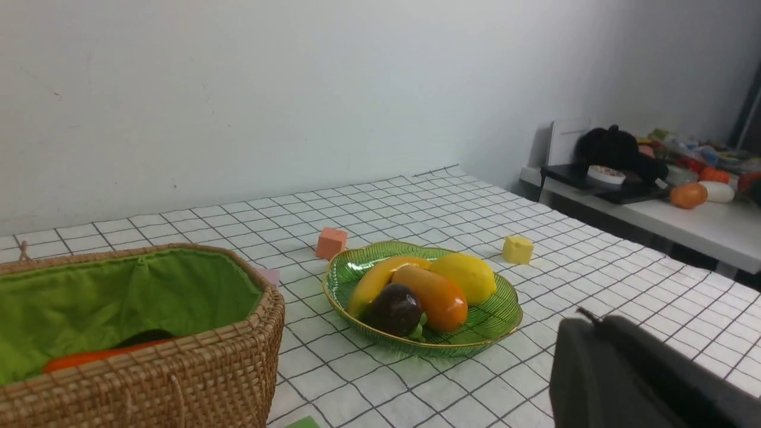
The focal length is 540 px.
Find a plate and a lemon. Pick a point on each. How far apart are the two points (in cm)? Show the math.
Plate: pixel (495, 317), depth: about 67.9 cm
Lemon: pixel (461, 268), depth: about 69.5 cm
Gap across the image: about 7.3 cm
Depth gap = 69.5 - 67.9 = 1.6 cm
Straight-line distance = sqrt(gap across the image^2 + depth gap^2) = sqrt(7.3^2 + 1.6^2) = 7.5 cm
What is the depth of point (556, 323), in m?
0.736
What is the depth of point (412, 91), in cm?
117.5
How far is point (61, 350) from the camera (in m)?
0.458
